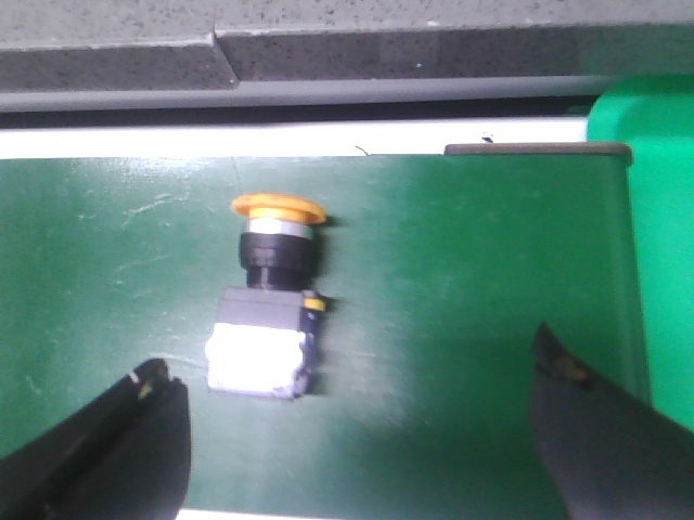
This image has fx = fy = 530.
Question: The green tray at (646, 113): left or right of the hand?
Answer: right

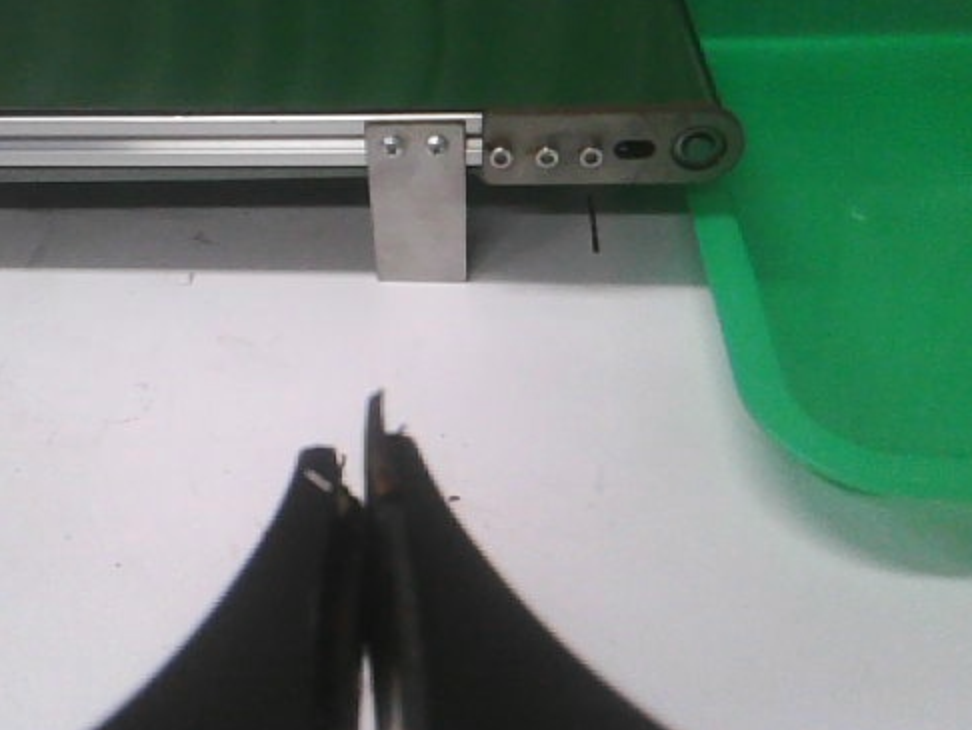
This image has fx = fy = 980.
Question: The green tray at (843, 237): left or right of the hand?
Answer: right

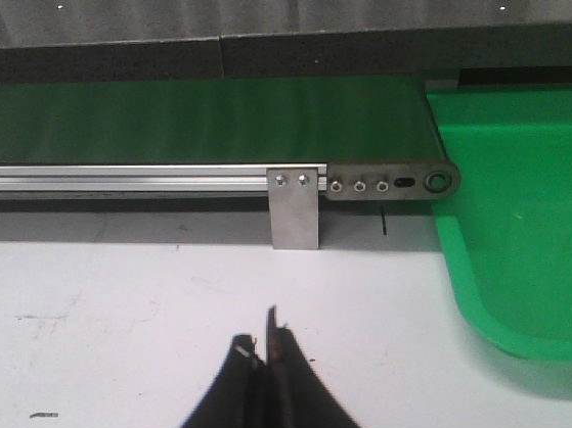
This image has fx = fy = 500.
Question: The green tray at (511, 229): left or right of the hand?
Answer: right

